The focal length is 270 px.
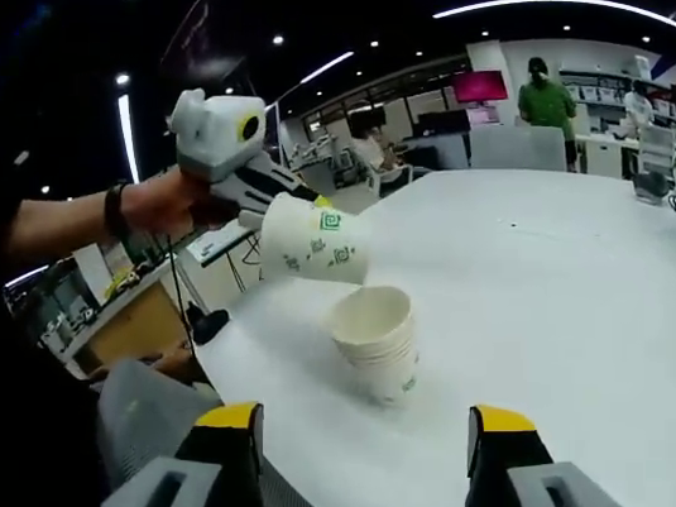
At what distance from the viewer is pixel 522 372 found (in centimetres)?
21.2

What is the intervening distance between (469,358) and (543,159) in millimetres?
994

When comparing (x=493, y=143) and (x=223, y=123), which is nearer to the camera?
(x=223, y=123)

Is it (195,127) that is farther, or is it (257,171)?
(257,171)

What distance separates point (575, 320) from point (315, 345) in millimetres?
371

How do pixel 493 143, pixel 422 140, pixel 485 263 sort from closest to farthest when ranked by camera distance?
pixel 485 263 → pixel 493 143 → pixel 422 140

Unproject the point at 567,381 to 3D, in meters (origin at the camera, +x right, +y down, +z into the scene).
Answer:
(0.234, 0.127, 0.172)

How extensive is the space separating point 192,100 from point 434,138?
4.149 meters

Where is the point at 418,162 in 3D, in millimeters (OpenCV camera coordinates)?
(1244, -1466, 3902)

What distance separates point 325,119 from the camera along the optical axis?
531.6cm

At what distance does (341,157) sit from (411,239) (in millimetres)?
4888

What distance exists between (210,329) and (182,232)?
1.053 feet

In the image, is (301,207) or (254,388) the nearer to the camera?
(301,207)

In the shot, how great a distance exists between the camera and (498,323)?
288 mm

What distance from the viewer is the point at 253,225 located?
220 millimetres

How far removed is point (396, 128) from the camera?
184.34 inches

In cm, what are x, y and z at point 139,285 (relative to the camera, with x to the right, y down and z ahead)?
(-136.0, 17.2, 143.3)

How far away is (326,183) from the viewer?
16.486ft

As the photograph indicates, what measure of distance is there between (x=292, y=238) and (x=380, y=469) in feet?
0.722

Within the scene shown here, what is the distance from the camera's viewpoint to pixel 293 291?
557 millimetres

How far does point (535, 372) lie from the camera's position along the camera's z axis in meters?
0.203

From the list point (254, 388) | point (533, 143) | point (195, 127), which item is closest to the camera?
point (195, 127)

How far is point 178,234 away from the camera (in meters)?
0.259
